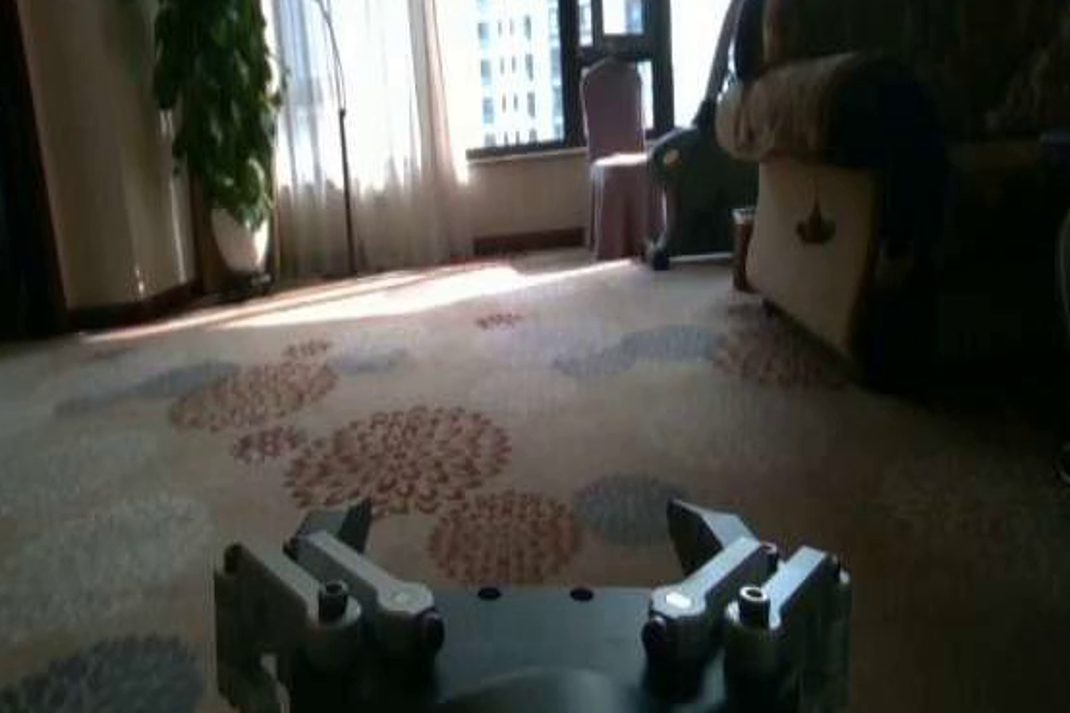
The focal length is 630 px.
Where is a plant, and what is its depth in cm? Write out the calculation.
Pixel: (213, 58)
Edge pixels: (154, 91), (267, 52)
Apparent span = sqrt((267 - 154)**2 + (91 - 52)**2) = 120 px
True span ~ 62.7 cm
Distance = focal length * true span / apparent span = 630 * 62.7 / 120 = 329.2 cm
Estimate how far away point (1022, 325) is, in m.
1.580
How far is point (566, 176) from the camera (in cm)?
418.8
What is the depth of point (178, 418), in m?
2.038
